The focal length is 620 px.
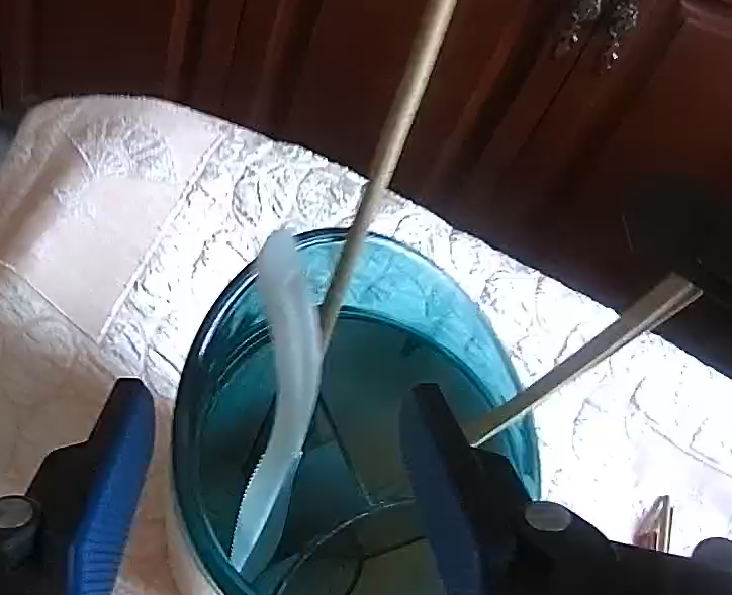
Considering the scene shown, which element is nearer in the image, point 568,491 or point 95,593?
point 95,593

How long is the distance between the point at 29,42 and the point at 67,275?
2.432 feet

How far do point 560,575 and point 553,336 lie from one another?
270mm

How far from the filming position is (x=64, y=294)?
0.27m

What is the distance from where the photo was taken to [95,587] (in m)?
0.08

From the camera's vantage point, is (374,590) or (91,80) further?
(91,80)

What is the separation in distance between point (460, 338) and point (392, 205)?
0.469ft

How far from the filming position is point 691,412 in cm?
33.9

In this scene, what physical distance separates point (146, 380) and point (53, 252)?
0.08 meters

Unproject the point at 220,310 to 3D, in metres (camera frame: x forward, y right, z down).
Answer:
(0.158, -0.037, 0.004)

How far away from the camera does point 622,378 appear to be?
334 mm

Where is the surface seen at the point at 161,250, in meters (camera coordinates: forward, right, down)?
(0.296, -0.101, -0.023)

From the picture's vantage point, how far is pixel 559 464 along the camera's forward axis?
0.33 meters

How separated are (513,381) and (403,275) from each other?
0.05 metres

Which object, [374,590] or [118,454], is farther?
[374,590]

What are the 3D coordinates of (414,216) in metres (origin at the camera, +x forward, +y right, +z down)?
(0.334, 0.026, -0.043)

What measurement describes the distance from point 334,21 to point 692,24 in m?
0.43

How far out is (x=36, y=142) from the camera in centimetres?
32.8

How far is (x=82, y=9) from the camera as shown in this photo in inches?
29.17

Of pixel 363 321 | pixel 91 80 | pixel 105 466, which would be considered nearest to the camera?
pixel 105 466

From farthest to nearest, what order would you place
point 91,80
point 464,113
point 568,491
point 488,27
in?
point 91,80
point 464,113
point 488,27
point 568,491

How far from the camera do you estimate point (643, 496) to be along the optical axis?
0.34 metres

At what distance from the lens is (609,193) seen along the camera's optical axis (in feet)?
2.62
